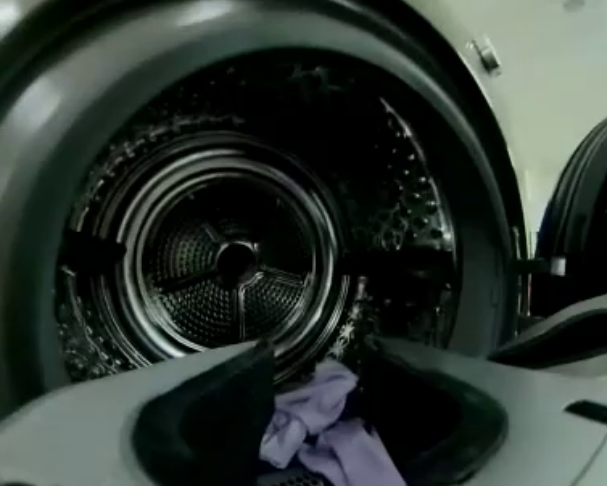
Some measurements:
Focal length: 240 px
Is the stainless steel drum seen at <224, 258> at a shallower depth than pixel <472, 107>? no
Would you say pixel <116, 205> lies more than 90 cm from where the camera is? no
